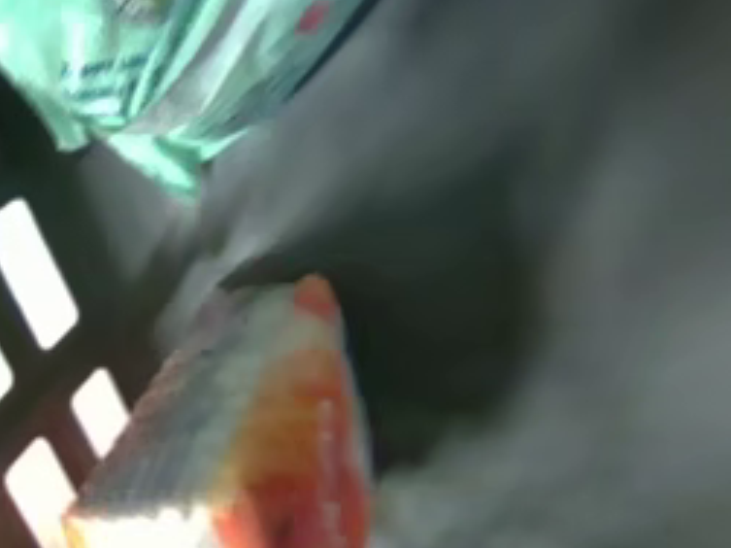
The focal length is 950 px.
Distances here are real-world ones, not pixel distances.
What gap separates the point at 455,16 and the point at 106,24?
0.222 ft

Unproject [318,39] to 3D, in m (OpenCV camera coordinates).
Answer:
(-0.007, -0.035, 0.142)

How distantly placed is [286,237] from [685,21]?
0.263ft

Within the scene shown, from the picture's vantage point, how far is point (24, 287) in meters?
0.161

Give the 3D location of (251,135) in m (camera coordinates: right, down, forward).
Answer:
(-0.022, -0.026, 0.176)

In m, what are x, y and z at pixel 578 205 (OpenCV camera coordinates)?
(0.038, -0.012, 0.175)

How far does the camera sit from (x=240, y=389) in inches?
5.74

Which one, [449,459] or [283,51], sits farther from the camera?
[449,459]

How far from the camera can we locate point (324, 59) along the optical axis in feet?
0.554

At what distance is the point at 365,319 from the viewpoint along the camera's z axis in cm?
18.9

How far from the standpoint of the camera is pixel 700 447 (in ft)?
0.626

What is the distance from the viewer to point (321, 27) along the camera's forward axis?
0.459 ft

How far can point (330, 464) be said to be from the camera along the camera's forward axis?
15.6cm

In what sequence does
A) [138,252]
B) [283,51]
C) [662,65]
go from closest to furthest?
[283,51] < [662,65] < [138,252]

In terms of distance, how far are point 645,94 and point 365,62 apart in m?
0.048

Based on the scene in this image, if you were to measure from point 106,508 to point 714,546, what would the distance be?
0.133m

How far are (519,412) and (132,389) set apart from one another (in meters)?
0.078

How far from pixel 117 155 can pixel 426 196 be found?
0.192ft

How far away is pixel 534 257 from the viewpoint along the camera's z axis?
0.180 metres

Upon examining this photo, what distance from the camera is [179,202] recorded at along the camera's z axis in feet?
0.597

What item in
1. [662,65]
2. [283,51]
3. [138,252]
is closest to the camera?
[283,51]

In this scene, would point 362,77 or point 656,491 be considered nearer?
point 362,77
